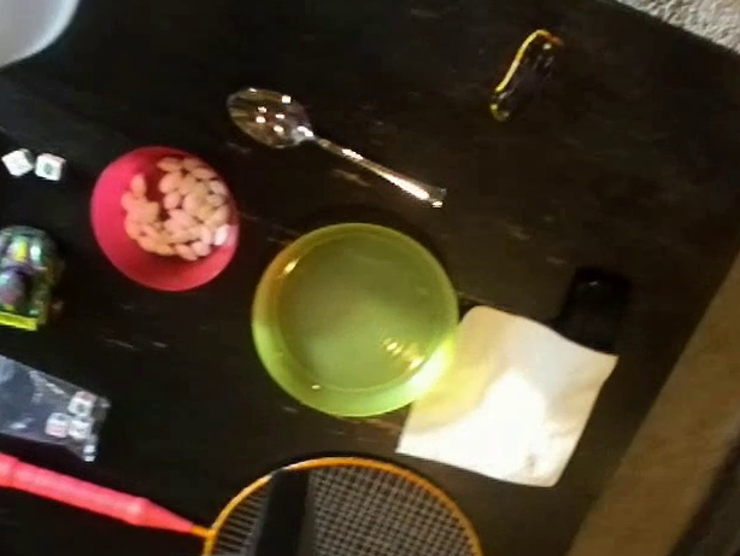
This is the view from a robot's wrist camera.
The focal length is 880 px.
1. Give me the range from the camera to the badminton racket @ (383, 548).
About 943 millimetres.
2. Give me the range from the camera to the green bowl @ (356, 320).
About 821 millimetres.
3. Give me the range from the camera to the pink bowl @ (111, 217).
About 755 millimetres.
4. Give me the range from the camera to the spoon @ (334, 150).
About 758 millimetres.
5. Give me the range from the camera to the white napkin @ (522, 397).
About 859 millimetres.
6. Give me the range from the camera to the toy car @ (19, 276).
About 769 millimetres.
